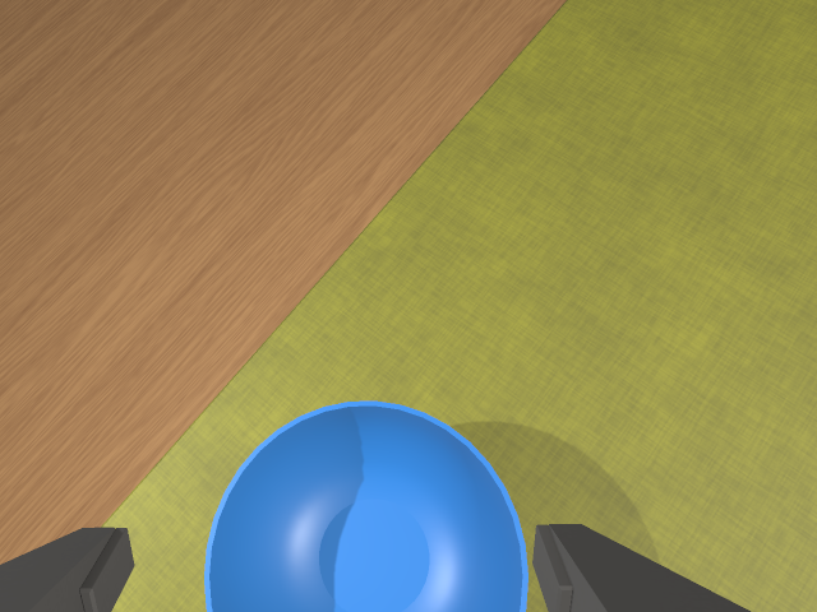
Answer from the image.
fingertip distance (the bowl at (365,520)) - 28 cm
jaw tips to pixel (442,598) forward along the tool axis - 18 cm
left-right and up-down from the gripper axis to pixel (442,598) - 5 cm to the right, then 20 cm down
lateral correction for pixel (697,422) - 22 cm to the right
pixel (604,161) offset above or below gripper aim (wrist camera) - 3 cm up
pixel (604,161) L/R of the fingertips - right
